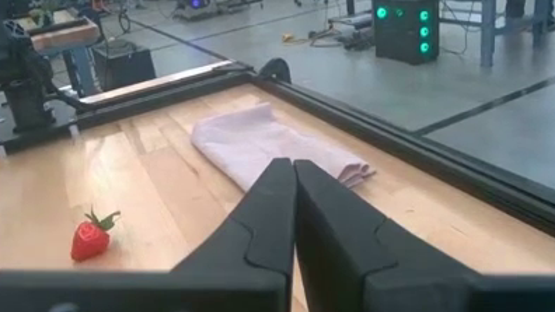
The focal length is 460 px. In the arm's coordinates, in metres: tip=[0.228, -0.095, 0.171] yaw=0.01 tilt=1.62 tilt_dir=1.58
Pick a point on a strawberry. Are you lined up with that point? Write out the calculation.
Strawberry: at (90, 237)
Spot straight below the gripper: below the image
Offset right in the image ≈ -0.176 m
Offset up in the image ≈ 0.255 m
Image right, in the arm's axes = (cos(yaw), sin(yaw)) = (cos(0.01), sin(0.01)) = (1.000, 0.010)
Image up, in the arm's axes = (-sin(yaw), cos(yaw)) = (-0.010, 1.000)
Move = offset right × image right + offset up × image up = -0.176 × (1.000, 0.010) + 0.255 × (-0.010, 1.000) = (-0.179, 0.253) m
Target = tip + move = (0.228, -0.095) + (-0.179, 0.253) = (0.049, 0.158) m
Distance to move = √((-0.179)² + 0.253²) = 0.310 m
Lined up (within 0.02 m)? 0.310 ≥ 0.02, so no
